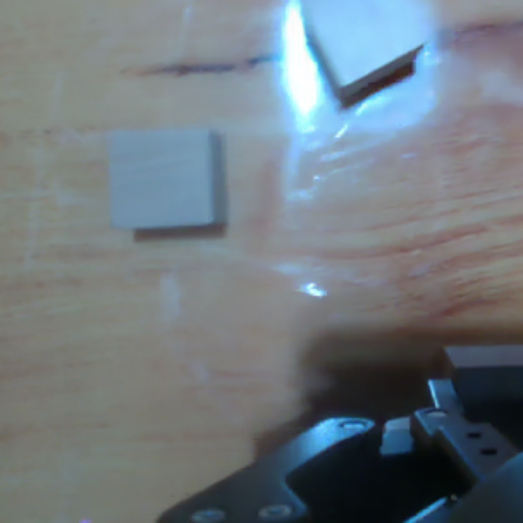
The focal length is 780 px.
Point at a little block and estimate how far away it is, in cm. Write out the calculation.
Location: (167, 179)
Opposite edges: (164, 129), (169, 228)
Size in pixels = √((169 - 164)² + (228 - 129)²) = 99 px
Real size ≈ 3.0 cm
Distance from the camera = focal length × real size / size in pixels = 780 × 3.0 / 99 = 23.6 cm
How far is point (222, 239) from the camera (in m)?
0.263
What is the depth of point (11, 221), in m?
0.259
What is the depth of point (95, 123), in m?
0.259
